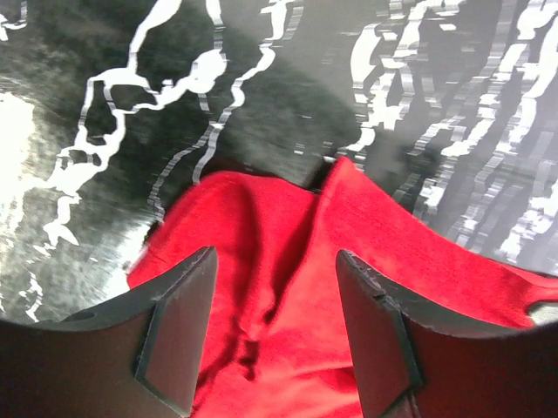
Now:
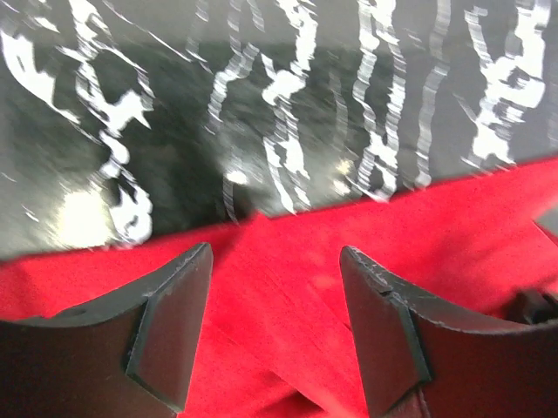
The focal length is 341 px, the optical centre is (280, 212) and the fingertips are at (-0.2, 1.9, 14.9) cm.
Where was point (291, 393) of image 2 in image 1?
[343, 367]
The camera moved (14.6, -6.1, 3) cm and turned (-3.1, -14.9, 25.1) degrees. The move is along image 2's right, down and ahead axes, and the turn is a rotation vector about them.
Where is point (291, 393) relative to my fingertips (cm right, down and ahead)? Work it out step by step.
Same point in image 1: (343, 367)
Lens distortion: small
Corrected for the turn = (343, 367) rotated by (3.1, 14.9, -25.1) degrees = (501, 297)
Parallax in x = 501 − 291 = 210 px
Pixels from centre = 501 − 280 = 221 px
Depth = (focal length × move right − pixels from centre × move ahead) / parallax = (341 × 14.6 − 221 × 3) / 210 = (4978.6 − 663) / 210 = 4315.6 / 210 = 20.6 cm
Right of the camera ≈ 0.7 cm
Down from the camera ≈ 11.1 cm
From the fingertips = (right, down, depth) − fingertips = (0.7, 11.1, 20.6) − (-0.2, 1.9, 14.9) = (0.9, 9.2, 5.7) cm
Would closing now pinch that exact spot? no
